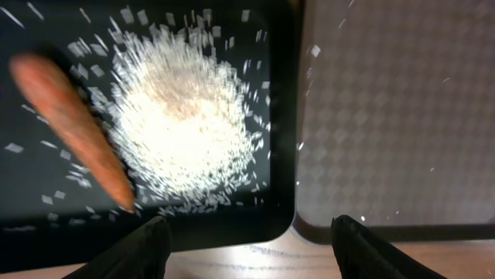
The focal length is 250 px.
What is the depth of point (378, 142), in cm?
23.8
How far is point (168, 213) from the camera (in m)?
0.22
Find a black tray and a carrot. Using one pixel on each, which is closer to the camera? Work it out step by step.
Black tray: at (54, 245), depth ~ 19.8 cm
Carrot: at (43, 84), depth ~ 16.1 cm
Compare the depths: 16.1 < 19.8
Closer: carrot
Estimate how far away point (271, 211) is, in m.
0.22
